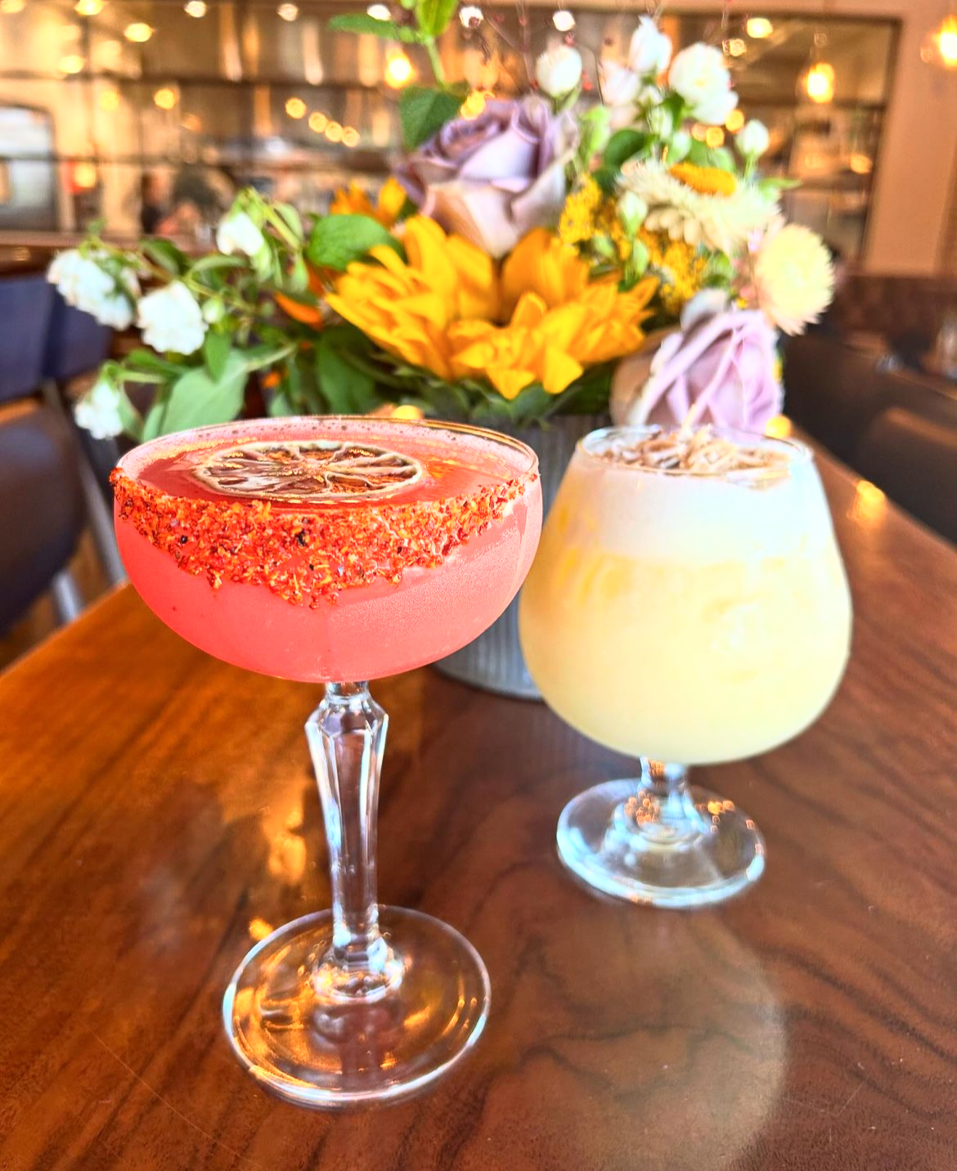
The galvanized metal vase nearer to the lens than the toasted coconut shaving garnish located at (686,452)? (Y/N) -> N
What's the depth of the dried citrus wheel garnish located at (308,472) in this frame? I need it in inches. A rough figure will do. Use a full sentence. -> Looking through the camera, the dried citrus wheel garnish located at (308,472) is about 14 inches away.
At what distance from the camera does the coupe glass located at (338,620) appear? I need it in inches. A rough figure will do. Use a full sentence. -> The estimated depth of the coupe glass located at (338,620) from the camera is 13 inches.
